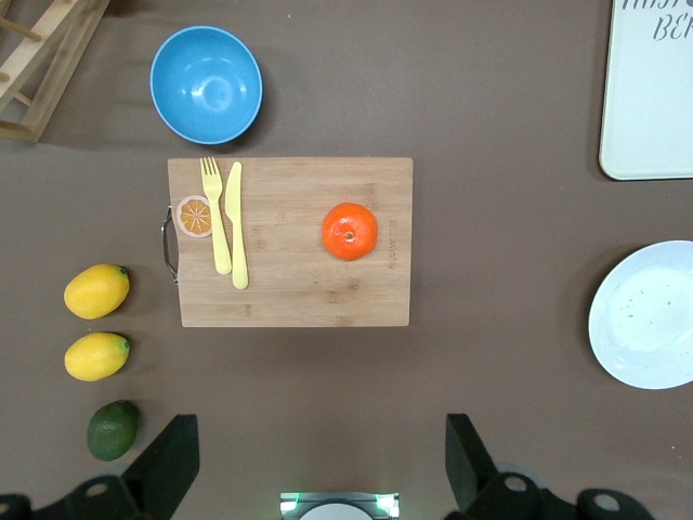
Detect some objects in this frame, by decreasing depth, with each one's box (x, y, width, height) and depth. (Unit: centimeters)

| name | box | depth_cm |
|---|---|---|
| white plate | [589, 240, 104, 149] | 62.4 |
| wooden cutting board | [168, 157, 245, 170] | 59.5 |
| yellow lemon | [64, 333, 66, 48] | 57.2 |
| orange slice | [176, 195, 35, 42] | 57.1 |
| white rectangular tray | [600, 0, 93, 180] | 56.8 |
| yellow knife | [225, 161, 24, 128] | 56.6 |
| yellow fork | [200, 157, 32, 117] | 56.0 |
| yellow lemon | [64, 264, 66, 56] | 55.4 |
| blue bowl | [151, 26, 112, 118] | 54.3 |
| orange tomato | [322, 203, 56, 58] | 52.4 |
| wooden rack | [0, 0, 110, 142] | 50.0 |

